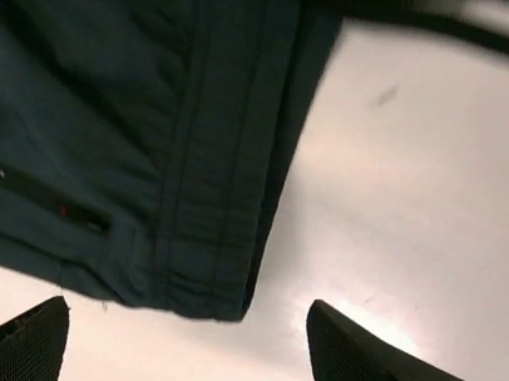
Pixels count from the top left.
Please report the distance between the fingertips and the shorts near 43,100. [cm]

10.3

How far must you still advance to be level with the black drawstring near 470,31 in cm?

9.3

